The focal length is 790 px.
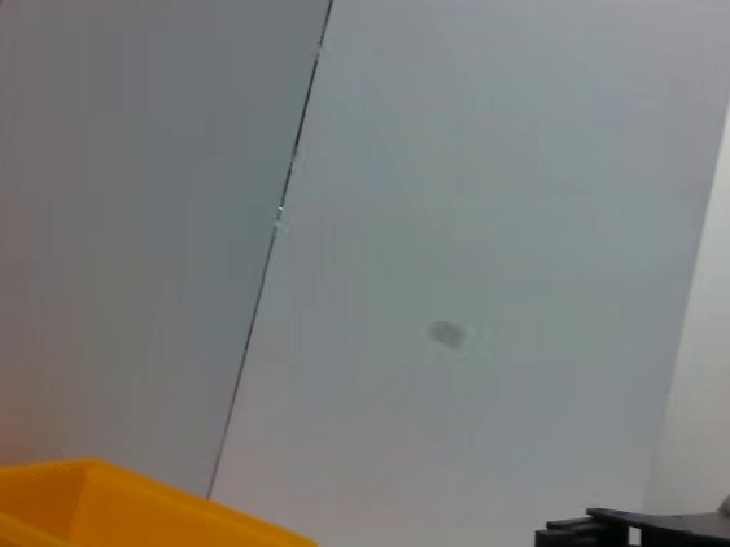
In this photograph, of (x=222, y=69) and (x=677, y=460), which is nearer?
(x=222, y=69)

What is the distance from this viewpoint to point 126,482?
21.56 inches

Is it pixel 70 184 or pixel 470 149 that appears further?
pixel 470 149

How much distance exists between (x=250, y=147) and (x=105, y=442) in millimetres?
285

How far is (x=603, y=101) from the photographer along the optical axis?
74.7 cm

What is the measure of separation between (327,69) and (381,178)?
5.12 inches

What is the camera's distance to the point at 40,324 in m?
0.51

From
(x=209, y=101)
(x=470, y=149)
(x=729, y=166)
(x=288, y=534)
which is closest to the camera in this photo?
(x=288, y=534)

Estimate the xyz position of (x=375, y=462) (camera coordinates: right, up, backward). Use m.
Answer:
(0.010, -0.186, -0.780)

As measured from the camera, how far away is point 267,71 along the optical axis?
2.362 ft

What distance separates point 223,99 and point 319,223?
0.19 m

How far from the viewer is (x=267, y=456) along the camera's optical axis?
0.81 m

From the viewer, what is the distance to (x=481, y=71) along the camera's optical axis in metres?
0.78

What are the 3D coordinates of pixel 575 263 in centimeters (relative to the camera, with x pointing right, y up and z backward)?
(19.7, 0.9, -74.3)

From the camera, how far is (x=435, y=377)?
77.0 centimetres

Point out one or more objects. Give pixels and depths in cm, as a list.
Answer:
- trash can (113, 519): 54.0 cm

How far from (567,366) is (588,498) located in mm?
120

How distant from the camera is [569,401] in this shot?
0.74 metres
